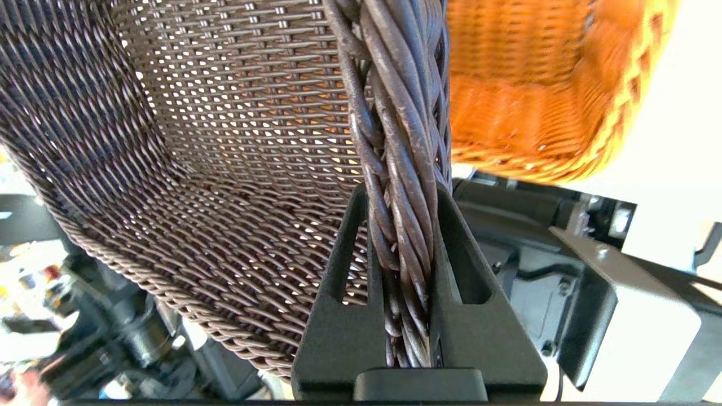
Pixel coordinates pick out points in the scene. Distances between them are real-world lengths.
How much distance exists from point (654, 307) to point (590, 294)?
0.043 meters

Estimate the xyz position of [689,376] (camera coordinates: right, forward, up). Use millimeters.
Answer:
(255, 283, -135)

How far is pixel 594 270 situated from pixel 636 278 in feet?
0.098

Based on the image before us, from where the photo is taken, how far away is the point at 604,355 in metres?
0.309

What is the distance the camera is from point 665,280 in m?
0.292

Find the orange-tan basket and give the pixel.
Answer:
[519,113]

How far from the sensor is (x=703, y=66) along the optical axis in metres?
0.241

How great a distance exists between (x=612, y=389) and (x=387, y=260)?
12.61 inches

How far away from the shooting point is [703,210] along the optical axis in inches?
10.19

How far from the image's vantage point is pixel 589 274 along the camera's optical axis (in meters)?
0.309

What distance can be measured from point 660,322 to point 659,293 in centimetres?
2.2

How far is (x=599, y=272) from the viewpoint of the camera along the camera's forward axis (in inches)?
11.85

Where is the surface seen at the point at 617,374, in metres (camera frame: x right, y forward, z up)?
(0.219, 0.309, -0.146)

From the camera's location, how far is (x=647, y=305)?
27.9cm

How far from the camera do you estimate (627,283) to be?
0.289m
